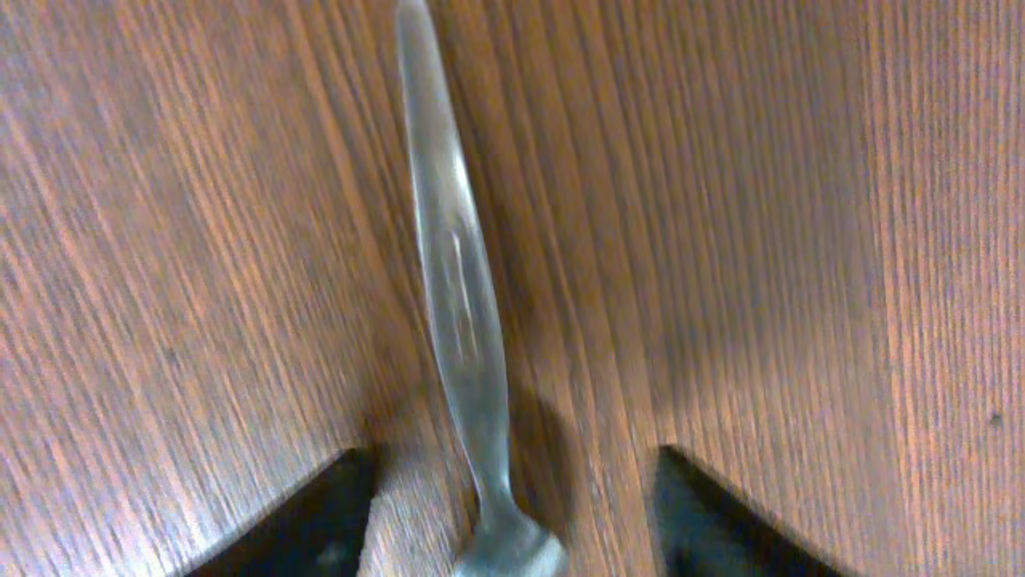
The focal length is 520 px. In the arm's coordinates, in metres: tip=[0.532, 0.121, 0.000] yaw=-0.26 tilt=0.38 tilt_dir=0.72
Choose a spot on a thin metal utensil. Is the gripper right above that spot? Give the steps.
Thin metal utensil: at (514, 550)
Where the gripper would land: (500, 454)
Error right in the picture: about 0.003 m
Error up in the picture: about -0.021 m
Picture right, in the arm's axes = (cos(yaw), sin(yaw)) = (cos(-0.26), sin(-0.26)) = (0.966, -0.257)
Picture up, in the arm's axes = (-sin(yaw), cos(yaw)) = (0.257, 0.966)
Move = error right * picture right + error up * picture up = 0.003 * (0.966, -0.257) + (-0.021) * (0.257, 0.966) = (-0.002, -0.021) m
New position = tip + move = (0.532, 0.121) + (-0.002, -0.021) = (0.530, 0.100) m
Distance to move = sqrt((-0.002)^2 + (-0.021)^2) = 0.021 m
Lined up (within 0.02 m)? 0.021 >= 0.02, so no
